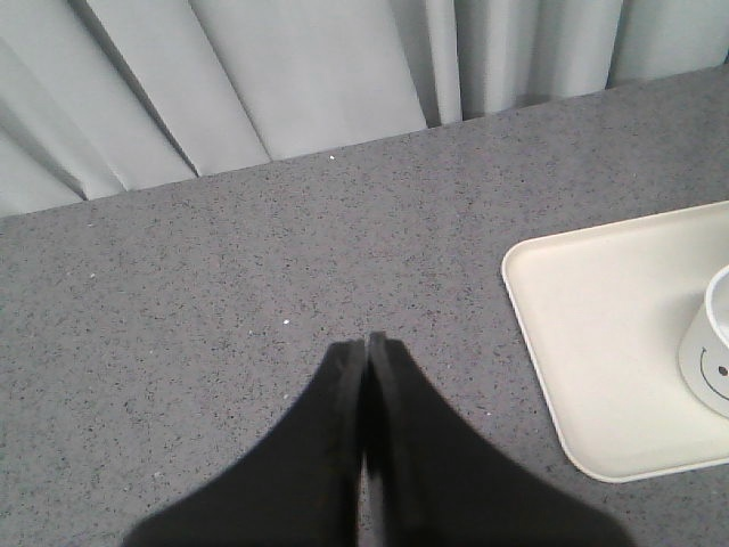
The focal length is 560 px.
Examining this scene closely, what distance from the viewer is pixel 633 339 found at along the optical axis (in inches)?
18.35

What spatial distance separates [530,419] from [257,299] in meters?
0.275

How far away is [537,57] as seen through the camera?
0.656 meters

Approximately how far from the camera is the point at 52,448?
492 mm

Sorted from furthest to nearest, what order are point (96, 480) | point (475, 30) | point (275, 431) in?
point (475, 30) > point (96, 480) > point (275, 431)

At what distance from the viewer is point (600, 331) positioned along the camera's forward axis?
475mm

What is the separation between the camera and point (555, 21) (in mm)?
617

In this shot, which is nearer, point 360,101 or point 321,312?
point 321,312

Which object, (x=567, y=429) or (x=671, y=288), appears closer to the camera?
(x=567, y=429)

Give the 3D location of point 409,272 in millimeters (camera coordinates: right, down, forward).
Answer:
(43, 24, 545)

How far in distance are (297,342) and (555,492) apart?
464mm

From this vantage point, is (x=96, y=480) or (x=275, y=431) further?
(x=96, y=480)

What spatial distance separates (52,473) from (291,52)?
44.6 centimetres

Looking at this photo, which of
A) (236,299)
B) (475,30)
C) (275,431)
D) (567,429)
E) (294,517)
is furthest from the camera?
(475,30)

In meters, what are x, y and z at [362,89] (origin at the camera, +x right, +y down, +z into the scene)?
(-0.003, -0.173, 0.611)

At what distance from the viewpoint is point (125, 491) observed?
1.506 feet

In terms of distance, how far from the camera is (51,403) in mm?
519

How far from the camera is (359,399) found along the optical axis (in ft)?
0.321

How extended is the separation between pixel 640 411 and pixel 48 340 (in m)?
0.545

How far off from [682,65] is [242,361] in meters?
0.594

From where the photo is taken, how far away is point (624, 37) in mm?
654

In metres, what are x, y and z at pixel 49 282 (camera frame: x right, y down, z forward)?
(-0.343, 0.037, 0.612)

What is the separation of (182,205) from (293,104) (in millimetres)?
174
